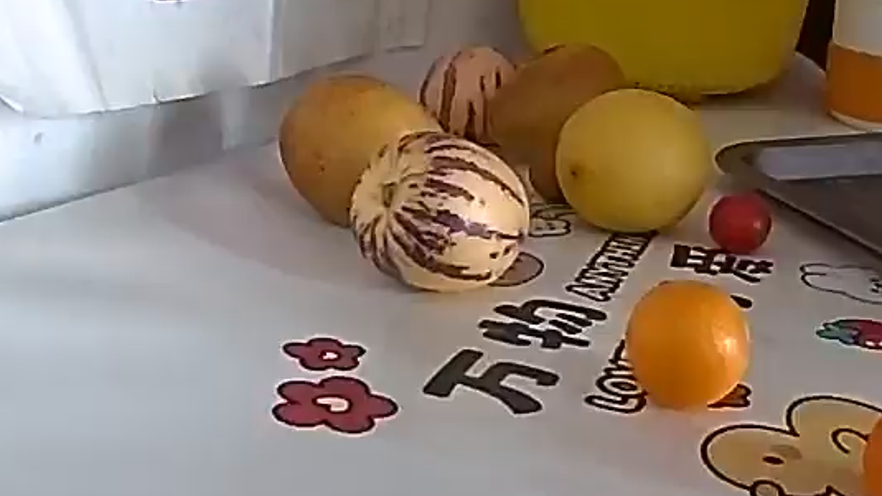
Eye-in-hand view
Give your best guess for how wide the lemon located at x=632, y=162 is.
5.7 cm.
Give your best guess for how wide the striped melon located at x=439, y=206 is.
5.3 cm.
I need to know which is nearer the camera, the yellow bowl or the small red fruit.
The small red fruit.
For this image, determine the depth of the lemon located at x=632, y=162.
43.1 cm.
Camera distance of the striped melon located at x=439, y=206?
34.9 cm.
